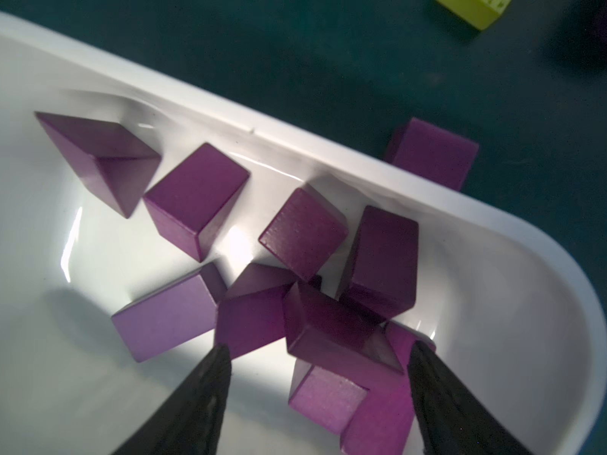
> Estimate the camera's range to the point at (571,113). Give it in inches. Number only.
4.6
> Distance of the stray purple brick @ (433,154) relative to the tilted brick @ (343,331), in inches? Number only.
3.0
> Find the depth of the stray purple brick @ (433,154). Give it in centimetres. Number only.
10.1
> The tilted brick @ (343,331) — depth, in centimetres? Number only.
10.7
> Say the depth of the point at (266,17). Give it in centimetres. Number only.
12.3
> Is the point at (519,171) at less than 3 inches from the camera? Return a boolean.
False
